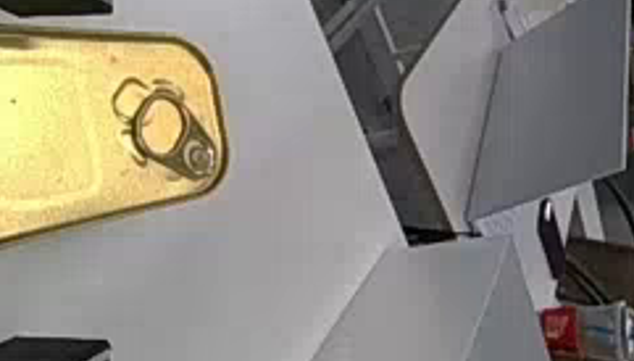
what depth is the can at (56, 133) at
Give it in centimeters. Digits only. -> 16.4
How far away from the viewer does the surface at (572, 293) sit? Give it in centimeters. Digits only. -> 148.5
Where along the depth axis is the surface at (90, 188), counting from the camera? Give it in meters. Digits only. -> 0.171
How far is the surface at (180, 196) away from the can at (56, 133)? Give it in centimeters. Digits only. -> 4.5
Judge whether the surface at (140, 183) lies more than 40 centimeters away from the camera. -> No
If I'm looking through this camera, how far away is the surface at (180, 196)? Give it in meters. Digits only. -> 0.195
